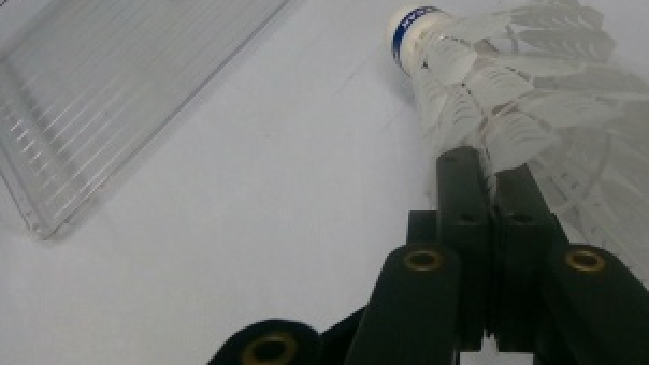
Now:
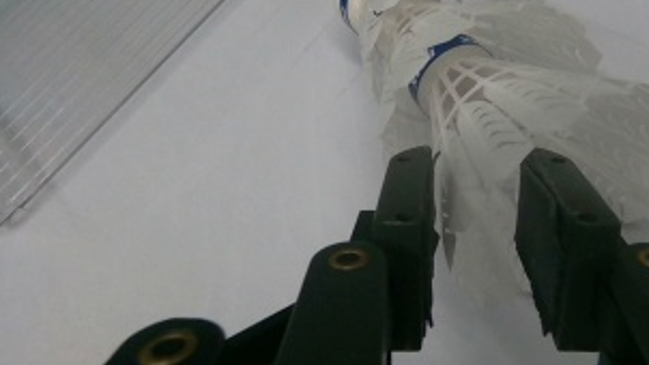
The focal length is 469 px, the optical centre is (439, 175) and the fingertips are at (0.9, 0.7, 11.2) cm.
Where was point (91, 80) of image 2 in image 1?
[135, 95]
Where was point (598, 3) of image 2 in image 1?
out of view
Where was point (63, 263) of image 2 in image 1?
[106, 281]
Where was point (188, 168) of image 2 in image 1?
[231, 192]
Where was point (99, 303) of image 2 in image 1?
[142, 324]
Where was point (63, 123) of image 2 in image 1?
[108, 138]
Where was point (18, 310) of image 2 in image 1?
[62, 325]
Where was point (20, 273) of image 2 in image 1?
[64, 288]
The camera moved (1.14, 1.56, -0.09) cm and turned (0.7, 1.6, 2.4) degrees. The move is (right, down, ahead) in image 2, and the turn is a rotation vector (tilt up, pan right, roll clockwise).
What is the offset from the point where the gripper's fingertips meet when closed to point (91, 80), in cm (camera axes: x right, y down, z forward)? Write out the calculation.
Same point in image 1: (135, 95)
Lens distortion: small
With the camera's turn undone = (135, 95) rotated by (-0.7, -1.6, -2.4) degrees = (114, 113)
Disparity in y = 113 - 80 = 33 px
Pixels from centre = 113 - 175 = -62 px
Depth = (focal length × move down - pixels from centre × move ahead) / disparity = (469 × 1.56 - (-62) × (-0.09)) / 33 = (731.64 - 5.58) / 33 = 726.06 / 33 = 22.0 cm
Right of the camera ≈ -16.5 cm
Down from the camera ≈ -4.5 cm
Offset = (right, down, depth) - fingertips = (-16.5, -4.5, 22.0) - (0.9, 0.7, 11.2) = (-17.4, -5.2, 10.8) cm
Would closing now pinch that exact spot? no
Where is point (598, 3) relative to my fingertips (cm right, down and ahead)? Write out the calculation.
Same point in image 1: out of view, so can't triangulate
Estimated depth ≈ 16.3 cm
Right of the camera = (x - centre x) × depth / focal length = (598 - 439) × 16.3 / 469 = 5.5 cm
Down from the camera = (y - centre y) × depth / focal length = (3 - 175) × 16.3 / 469 = -6.0 cm
Offset = (right, down, depth) - fingertips = (5.5, -6.0, 16.3) - (0.9, 0.7, 11.2) = (4.6, -6.7, 5.1) cm
Would closing now pinch that exact spot? no
